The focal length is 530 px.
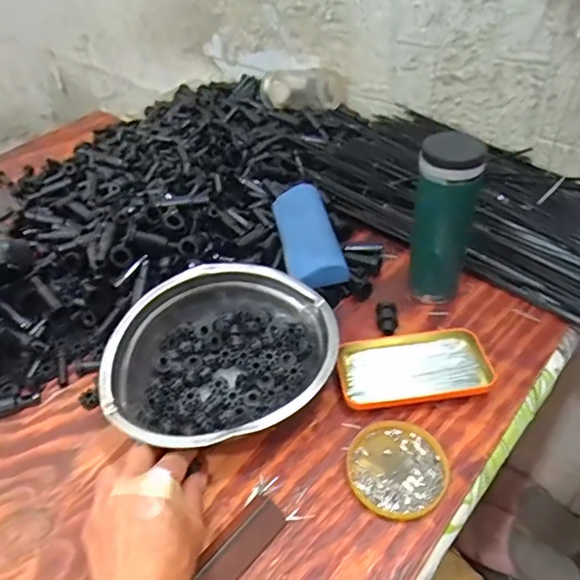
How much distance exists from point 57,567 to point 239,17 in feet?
3.010

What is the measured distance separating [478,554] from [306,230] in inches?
34.50

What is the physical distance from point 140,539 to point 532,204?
1.995ft

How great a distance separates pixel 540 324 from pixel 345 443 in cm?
26.4

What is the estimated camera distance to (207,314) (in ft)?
1.868

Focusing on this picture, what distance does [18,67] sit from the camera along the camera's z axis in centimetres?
173.1

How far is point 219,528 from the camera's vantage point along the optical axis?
432 millimetres

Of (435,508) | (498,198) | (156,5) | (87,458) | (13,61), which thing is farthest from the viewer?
(13,61)

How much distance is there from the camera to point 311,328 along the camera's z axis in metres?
0.539

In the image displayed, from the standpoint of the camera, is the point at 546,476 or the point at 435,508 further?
the point at 546,476

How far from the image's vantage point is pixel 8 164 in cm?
93.5

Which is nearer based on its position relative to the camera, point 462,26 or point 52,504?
point 52,504

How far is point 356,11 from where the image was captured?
0.834 m

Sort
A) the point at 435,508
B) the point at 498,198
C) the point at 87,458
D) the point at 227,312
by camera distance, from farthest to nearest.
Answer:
the point at 498,198 → the point at 227,312 → the point at 87,458 → the point at 435,508

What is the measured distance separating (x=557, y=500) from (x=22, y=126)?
195.3 cm

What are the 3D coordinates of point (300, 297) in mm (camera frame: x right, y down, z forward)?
(11, 8, 545)

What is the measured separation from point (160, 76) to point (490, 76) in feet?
2.637

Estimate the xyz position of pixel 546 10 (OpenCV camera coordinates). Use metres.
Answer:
(0.317, -0.345, 0.658)

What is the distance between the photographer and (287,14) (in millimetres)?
909

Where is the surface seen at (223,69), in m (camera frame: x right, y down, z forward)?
(-0.138, -0.460, 1.111)

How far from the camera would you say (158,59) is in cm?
123.7

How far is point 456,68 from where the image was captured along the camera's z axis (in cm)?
78.1

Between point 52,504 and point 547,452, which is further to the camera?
point 547,452
